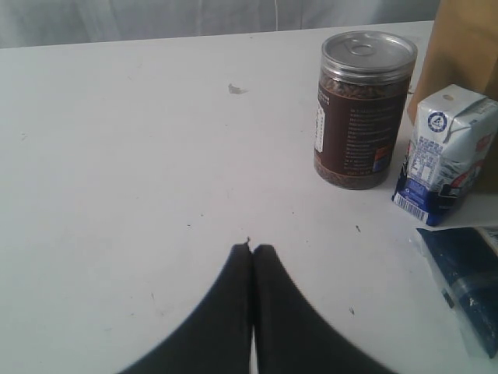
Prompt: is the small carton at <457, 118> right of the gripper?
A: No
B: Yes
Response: B: Yes

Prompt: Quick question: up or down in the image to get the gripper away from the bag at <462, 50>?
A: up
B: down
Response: B: down

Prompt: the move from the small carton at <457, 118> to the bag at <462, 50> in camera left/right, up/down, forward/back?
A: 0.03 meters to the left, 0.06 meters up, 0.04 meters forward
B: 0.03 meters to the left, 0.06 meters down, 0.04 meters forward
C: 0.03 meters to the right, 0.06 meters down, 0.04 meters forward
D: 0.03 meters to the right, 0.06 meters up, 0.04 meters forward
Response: D: 0.03 meters to the right, 0.06 meters up, 0.04 meters forward

